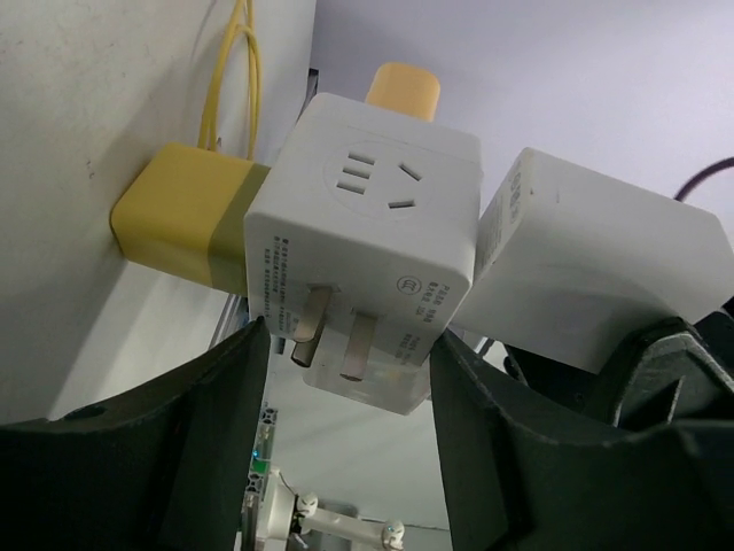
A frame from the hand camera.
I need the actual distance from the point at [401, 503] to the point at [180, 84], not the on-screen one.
82.7 inches
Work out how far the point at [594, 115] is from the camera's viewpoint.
25.2 inches
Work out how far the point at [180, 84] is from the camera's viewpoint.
6.1 inches
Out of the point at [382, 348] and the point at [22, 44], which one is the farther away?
The point at [382, 348]
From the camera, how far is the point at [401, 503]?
77.1 inches
